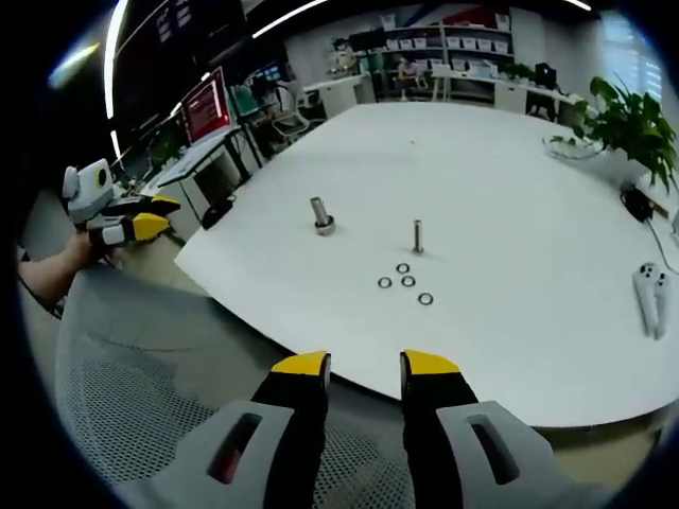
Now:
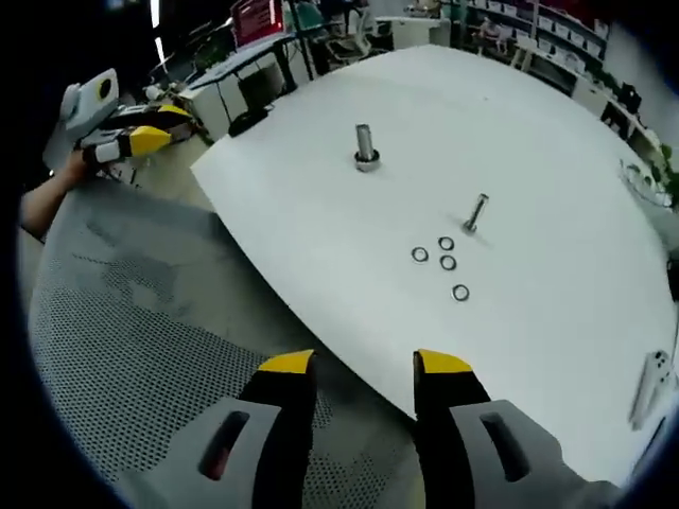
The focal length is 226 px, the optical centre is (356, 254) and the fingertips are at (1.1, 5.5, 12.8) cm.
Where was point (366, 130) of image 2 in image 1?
[319, 201]
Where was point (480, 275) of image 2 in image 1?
[438, 283]
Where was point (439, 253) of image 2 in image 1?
[400, 277]
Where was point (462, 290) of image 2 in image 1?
[426, 297]
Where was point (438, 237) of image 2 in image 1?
[395, 265]
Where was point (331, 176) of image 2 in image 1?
[296, 245]
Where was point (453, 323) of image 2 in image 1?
[426, 324]
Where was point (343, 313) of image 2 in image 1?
[334, 344]
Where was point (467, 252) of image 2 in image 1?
[422, 269]
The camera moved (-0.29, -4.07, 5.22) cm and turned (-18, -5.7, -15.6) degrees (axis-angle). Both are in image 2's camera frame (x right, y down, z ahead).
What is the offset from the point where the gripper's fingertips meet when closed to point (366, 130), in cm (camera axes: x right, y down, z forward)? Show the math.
Same point in image 1: (319, 201)
Lens distortion: too large to triangulate
Estimated depth ~ 25.1 cm
Right of the camera ~ 1.3 cm
Down from the camera ~ -15.4 cm
Offset = (right, down, depth) - fingertips = (1.3, -15.4, 25.1) - (1.1, 5.5, 12.8) = (0.2, -20.9, 12.3) cm
Is that point where the fingertips would close? no
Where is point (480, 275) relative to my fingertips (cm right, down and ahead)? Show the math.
Same point in image 1: (438, 283)
Lens distortion: noticeable, but triangulation still works here
Corrected for the turn = (438, 283) rotated by (18, 5.7, 15.6) degrees = (462, 237)
Disparity in y = 237 - 275 = -38 px
Pixels from centre = 237 - 254 = -17 px
Depth = (focal length * move down - pixels from centre * move ahead) / disparity = (226 * (-4.07) - (-17) * 5.22) / (-38) = (-919.82 - (-88.74)) / (-38) = -831.08 / (-38) = 21.9 cm
Right of the camera ~ 13.5 cm
Down from the camera ~ 2.3 cm
Offset = (right, down, depth) - fingertips = (13.5, 2.3, 21.9) - (1.1, 5.5, 12.8) = (12.4, -3.2, 9.1) cm
Is that point where the fingertips would close? no
